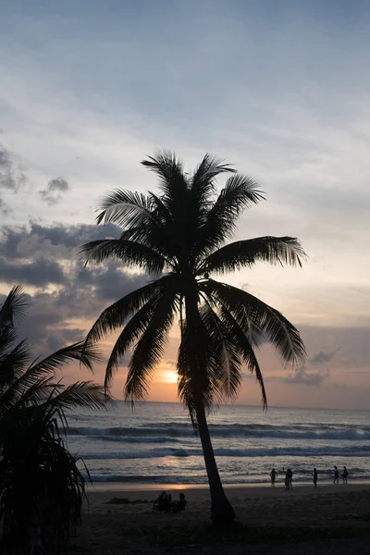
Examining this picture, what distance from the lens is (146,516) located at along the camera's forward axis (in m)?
19.7

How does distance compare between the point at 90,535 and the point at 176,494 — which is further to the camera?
the point at 176,494

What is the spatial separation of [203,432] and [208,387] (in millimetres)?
1188

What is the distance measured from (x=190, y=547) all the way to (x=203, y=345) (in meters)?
4.52

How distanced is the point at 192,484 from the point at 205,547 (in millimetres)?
22341

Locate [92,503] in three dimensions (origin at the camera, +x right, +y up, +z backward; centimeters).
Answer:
(-393, -955, -2608)

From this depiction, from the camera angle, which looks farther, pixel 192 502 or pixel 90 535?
pixel 192 502

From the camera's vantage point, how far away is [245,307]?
15.5m

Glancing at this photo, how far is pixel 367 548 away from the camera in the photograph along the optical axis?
1237 centimetres

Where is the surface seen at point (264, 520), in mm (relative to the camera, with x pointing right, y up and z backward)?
(2292, -7038, -17891)

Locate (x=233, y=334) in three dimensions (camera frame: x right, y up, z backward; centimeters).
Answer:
(124, -145, -1571)

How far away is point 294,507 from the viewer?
2159cm

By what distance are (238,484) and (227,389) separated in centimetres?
2075

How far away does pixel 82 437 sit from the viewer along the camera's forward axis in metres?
62.3

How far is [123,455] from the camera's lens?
48875mm

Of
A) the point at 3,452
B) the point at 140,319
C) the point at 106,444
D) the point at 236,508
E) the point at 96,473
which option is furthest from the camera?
the point at 106,444

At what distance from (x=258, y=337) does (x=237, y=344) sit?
1597 mm

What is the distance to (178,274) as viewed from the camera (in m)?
15.8

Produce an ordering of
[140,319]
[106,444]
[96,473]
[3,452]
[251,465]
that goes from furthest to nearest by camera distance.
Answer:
[106,444], [251,465], [96,473], [140,319], [3,452]

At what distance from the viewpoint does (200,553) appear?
1290 cm

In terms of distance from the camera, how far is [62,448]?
9.81 meters

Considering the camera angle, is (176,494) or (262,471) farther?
(262,471)

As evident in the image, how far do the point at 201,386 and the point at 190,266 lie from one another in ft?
9.98
